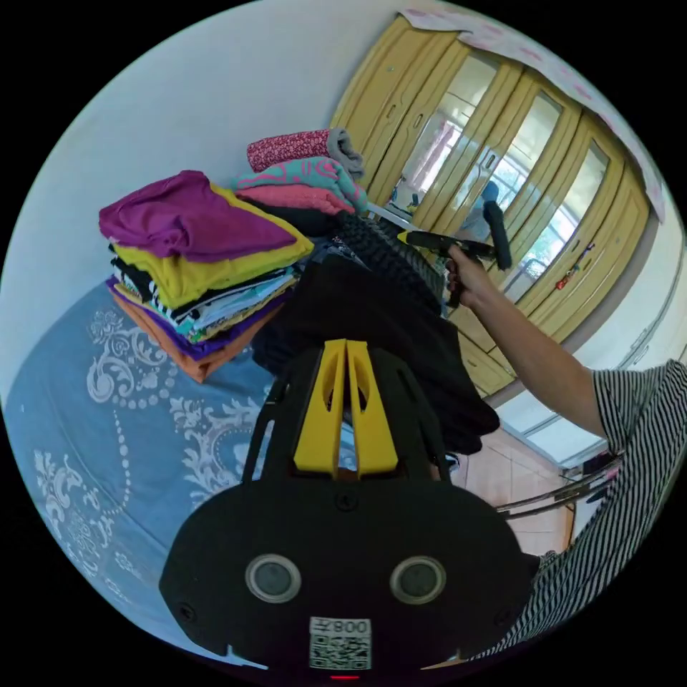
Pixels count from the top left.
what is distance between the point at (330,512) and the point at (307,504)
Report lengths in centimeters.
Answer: 0.7 cm
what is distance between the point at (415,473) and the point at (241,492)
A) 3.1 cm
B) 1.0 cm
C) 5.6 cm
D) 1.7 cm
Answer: C
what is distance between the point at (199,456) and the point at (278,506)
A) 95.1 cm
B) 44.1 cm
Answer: B
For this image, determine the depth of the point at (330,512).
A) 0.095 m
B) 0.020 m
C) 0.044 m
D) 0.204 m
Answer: C
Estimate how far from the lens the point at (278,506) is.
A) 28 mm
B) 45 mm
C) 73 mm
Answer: B
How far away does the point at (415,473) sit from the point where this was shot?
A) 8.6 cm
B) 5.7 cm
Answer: B
